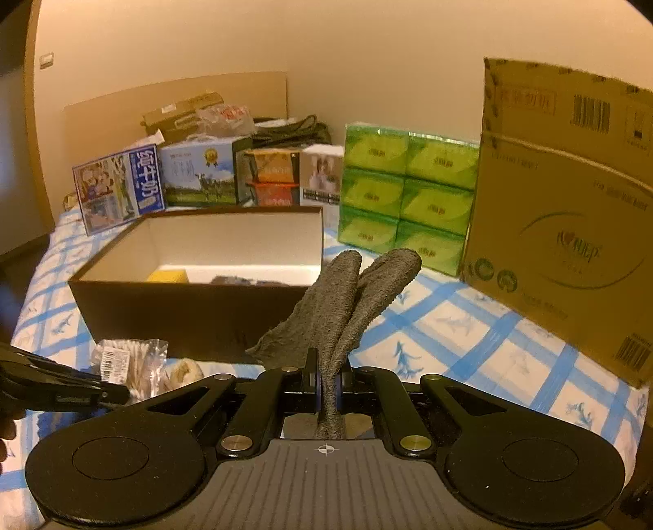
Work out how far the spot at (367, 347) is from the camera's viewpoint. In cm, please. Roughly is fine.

39 cm

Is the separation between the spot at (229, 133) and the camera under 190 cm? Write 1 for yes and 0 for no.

1

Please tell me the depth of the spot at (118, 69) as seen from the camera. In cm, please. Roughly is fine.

103 cm

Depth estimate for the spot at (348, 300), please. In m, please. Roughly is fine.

0.12 m

